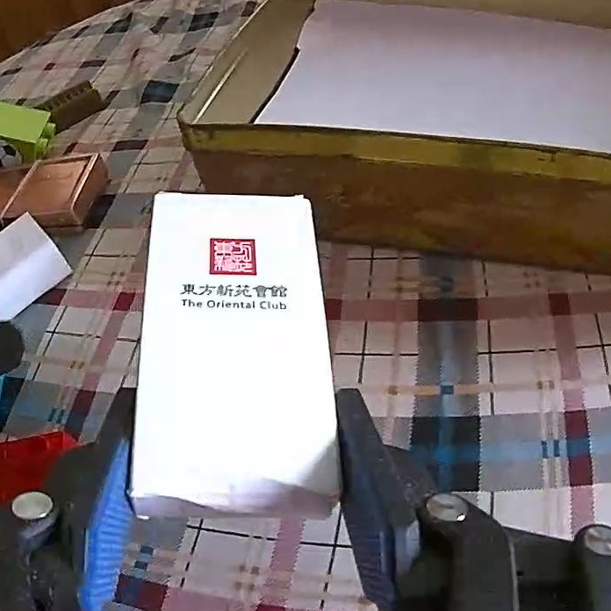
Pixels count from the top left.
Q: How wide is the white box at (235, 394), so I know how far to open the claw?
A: ~3.9 centimetres
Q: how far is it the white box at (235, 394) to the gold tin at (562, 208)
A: ~12.3 centimetres
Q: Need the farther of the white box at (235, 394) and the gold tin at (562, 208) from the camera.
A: The gold tin
